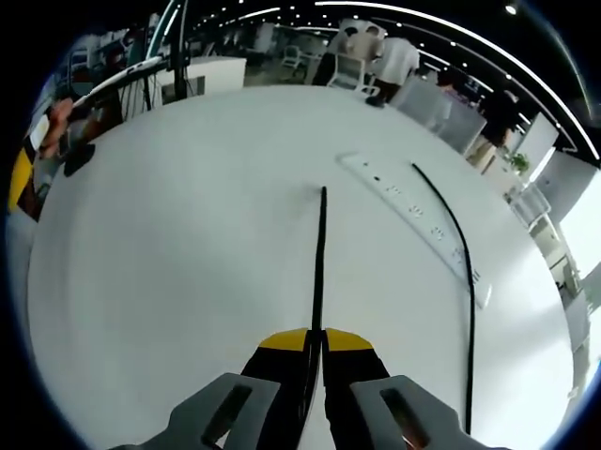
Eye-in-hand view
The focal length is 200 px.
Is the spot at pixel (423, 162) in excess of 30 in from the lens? no
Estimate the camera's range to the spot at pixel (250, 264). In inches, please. 6.1 in
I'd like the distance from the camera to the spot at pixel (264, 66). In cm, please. 310.8 cm
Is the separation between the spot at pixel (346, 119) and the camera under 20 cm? no
